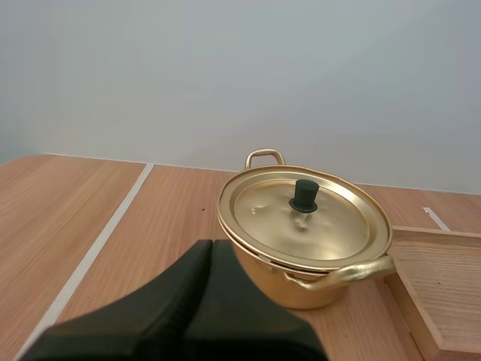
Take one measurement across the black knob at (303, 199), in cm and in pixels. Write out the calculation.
True size ≈ 3.2 cm
Opposite edges: (302, 212), (305, 179)
Size in the image = √((305 − 302)² + (212 − 179)²) = 33 px
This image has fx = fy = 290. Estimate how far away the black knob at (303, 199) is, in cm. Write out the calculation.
Depth = focal length × true size / size in the image = 290 × 3.2 / 33 = 28.1 cm
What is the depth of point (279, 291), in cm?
25.4
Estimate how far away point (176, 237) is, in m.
0.34
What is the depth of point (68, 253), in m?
0.31
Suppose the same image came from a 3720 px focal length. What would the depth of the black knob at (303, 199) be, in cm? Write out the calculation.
Depth = focal length × true size / size in the image = 3720 × 3.2 / 33 = 360.7 cm
